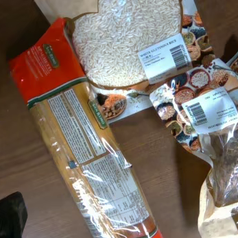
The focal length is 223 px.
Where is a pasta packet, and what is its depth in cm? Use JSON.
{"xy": [90, 165], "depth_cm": 23.5}
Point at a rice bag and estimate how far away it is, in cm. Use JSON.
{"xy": [125, 41], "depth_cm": 23.5}
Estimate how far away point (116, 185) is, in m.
0.23
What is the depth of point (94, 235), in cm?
25.7
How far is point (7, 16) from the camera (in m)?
0.27
